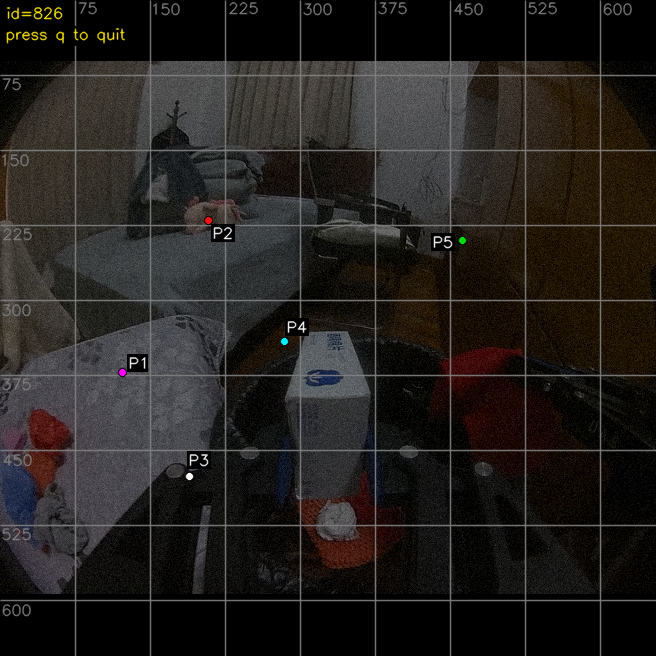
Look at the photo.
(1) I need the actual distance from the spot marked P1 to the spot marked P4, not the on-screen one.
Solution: 89.6 centimetres
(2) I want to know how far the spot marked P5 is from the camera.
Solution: 122.4 centimetres
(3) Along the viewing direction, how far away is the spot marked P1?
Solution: 26.2 centimetres
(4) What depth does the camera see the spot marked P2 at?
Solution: 100.9 centimetres
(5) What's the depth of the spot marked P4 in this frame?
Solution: 115.3 centimetres
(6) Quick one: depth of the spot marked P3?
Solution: 6.2 centimetres
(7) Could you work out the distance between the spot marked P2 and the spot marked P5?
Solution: 137.1 centimetres
